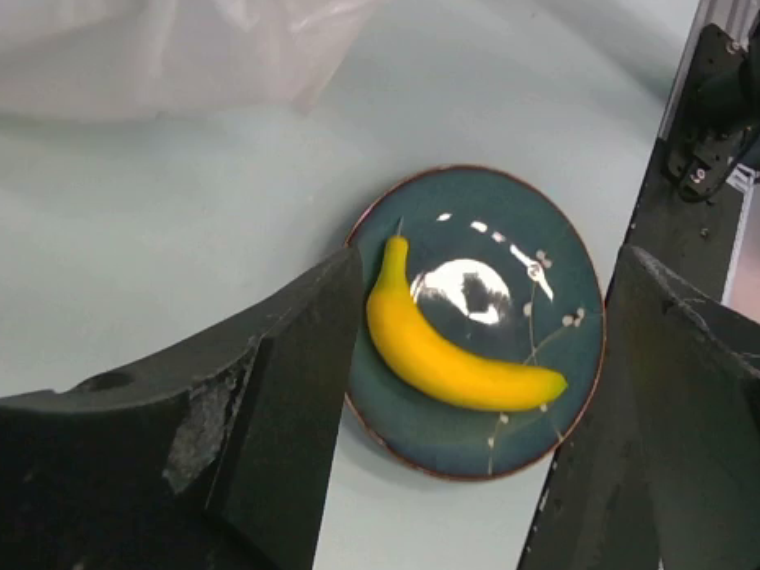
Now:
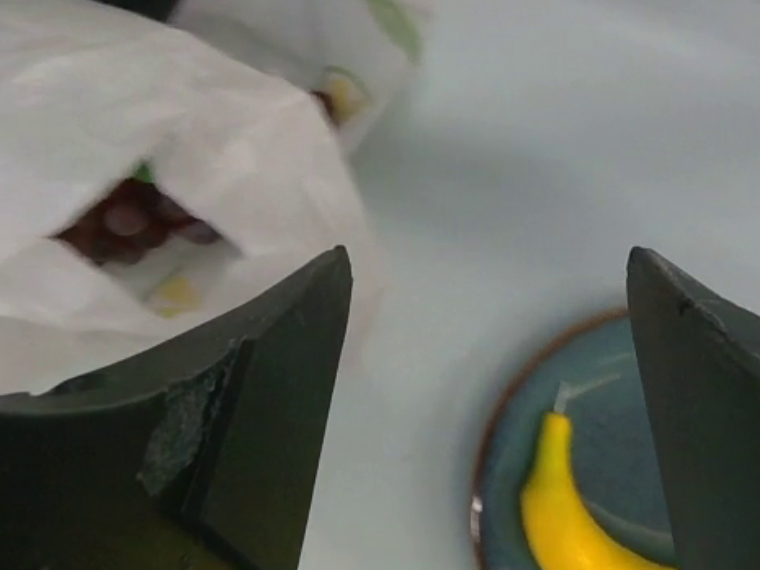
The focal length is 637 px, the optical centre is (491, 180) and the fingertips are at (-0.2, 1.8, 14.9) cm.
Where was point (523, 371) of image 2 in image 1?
[376, 201]
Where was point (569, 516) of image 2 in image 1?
[404, 310]
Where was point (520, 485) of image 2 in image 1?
[370, 288]
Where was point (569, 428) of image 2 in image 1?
[407, 247]
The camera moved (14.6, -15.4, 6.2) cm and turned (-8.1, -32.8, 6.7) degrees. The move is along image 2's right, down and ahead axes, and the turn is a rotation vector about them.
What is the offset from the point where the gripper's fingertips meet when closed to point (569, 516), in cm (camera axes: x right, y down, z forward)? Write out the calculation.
Same point in image 1: (404, 310)
Lens distortion: small
Without the rotation = (404, 310) rotated by (8.1, 32.8, -6.7) degrees = (798, 211)
Disparity in y = 211 - 516 = -305 px
Pixels from centre = 211 - 180 = 31 px
Depth = (focal length * move down - pixels from centre * move ahead) / disparity = (637 * (-15.4) - 31 * 6.2) / (-305) = (-9809.8 - 192.2) / (-305) = -10002 / (-305) = 32.8 cm
Right of the camera ≈ 4.1 cm
Down from the camera ≈ 17.6 cm
From the fingertips = (right, down, depth) - fingertips = (4.1, 17.6, 32.8) - (-0.2, 1.8, 14.9) = (4.3, 15.8, 17.9) cm
Is that point where the fingertips would close? no
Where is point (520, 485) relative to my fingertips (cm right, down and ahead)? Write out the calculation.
Same point in image 1: (370, 288)
Lens distortion: small
Without the rotation = (370, 288) rotated by (8.1, 32.8, -6.7) degrees = (757, 190)
Disparity in y = 190 - 485 = -295 px
Pixels from centre = 190 - 180 = 10 px
Depth = (focal length * move down - pixels from centre * move ahead) / disparity = (637 * (-15.4) - 10 * 6.2) / (-295) = (-9809.8 - 62) / (-295) = -9871.8 / (-295) = 33.5 cm
Right of the camera ≈ 1.5 cm
Down from the camera ≈ 16.3 cm
From the fingertips = (right, down, depth) - fingertips = (1.5, 16.3, 33.5) - (-0.2, 1.8, 14.9) = (1.7, 14.5, 18.6) cm
Is that point where the fingertips would close? no
